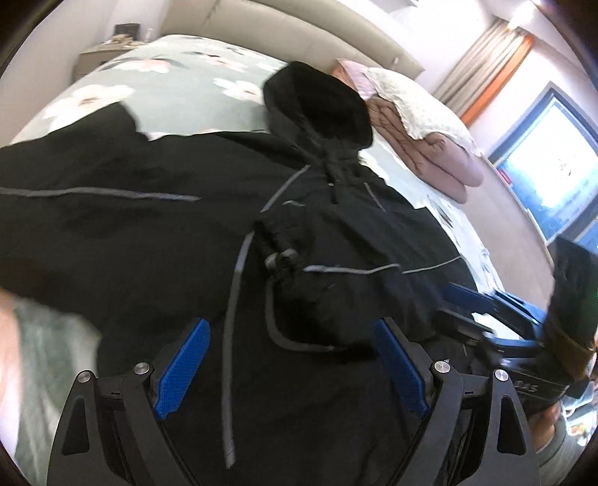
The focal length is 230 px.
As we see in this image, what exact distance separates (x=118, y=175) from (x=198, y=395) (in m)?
0.178

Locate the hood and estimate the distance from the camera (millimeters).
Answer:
(318, 105), 394 millimeters

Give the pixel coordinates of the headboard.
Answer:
(284, 33)

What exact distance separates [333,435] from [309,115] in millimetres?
499

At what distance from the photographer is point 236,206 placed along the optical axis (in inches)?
8.15

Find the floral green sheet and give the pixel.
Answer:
(123, 94)

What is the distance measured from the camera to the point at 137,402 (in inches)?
1.85

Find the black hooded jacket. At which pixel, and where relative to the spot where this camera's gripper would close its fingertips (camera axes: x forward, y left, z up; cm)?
(156, 239), offset (1.4, 9.9, 4.5)

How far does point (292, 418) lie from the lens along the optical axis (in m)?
0.127

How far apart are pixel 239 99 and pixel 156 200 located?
39.4 centimetres

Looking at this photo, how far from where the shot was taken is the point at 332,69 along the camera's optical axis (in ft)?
3.872

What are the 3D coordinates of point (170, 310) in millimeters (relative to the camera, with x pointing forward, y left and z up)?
(128, 78, -36)

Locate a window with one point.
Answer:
[553,164]

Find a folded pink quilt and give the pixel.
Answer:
(430, 150)

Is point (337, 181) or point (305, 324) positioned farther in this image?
point (337, 181)

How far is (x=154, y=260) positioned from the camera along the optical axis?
0.136m

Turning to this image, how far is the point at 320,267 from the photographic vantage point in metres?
0.189

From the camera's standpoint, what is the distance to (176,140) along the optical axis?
220mm

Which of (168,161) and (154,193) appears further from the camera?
(168,161)

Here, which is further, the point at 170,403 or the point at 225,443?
the point at 225,443

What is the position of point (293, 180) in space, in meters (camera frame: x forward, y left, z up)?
(0.279, 0.002, 0.093)

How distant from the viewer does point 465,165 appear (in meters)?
0.794

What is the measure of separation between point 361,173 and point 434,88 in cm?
229.5
